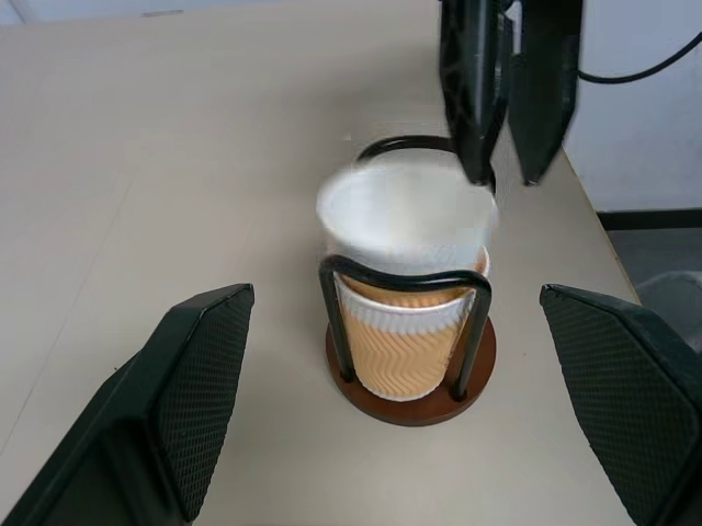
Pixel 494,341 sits 0.26 metres from the camera.
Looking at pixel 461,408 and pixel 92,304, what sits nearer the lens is pixel 461,408.
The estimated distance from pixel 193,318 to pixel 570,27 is 0.13 metres.
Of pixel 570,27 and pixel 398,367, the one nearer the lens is pixel 570,27.
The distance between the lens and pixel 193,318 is 0.07 metres.
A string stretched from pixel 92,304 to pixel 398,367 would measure 0.24 metres.
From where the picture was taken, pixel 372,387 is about 0.23 metres away.
